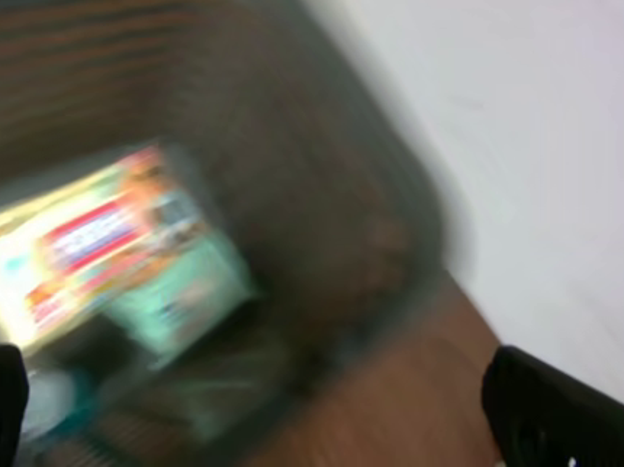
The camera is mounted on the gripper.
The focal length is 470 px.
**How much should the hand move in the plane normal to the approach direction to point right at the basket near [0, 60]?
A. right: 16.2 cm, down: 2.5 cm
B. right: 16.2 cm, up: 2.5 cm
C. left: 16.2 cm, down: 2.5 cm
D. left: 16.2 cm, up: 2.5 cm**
D

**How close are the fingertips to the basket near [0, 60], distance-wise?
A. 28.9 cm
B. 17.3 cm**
A

